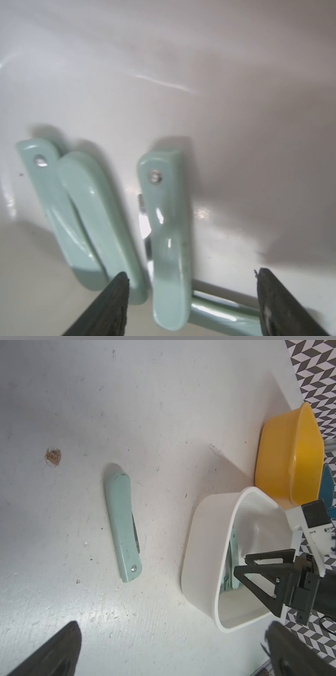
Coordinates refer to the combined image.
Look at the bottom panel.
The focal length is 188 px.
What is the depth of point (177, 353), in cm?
21.4
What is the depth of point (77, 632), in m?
0.090
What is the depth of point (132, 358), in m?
0.177
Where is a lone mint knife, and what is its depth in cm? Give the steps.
Location: (123, 526)
Edges: (115, 469), (130, 581)
Size in pixels = sqrt((130 - 115)**2 + (581 - 469)**2) = 113 px
Real size ~ 10.3 cm
Depth = focal length * real size / size in pixels = 188 * 10.3 / 113 = 17.1 cm
